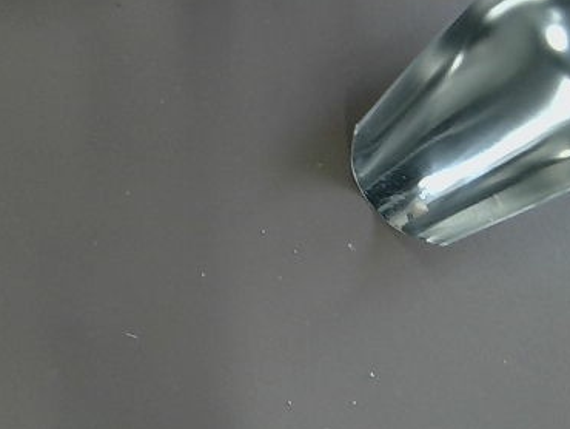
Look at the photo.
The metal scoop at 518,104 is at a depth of 33.4 cm.
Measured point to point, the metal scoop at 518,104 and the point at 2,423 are 29.5 cm apart.
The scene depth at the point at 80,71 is 35.6 cm.
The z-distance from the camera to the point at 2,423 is 35.7 cm.
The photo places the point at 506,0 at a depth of 32.5 cm.
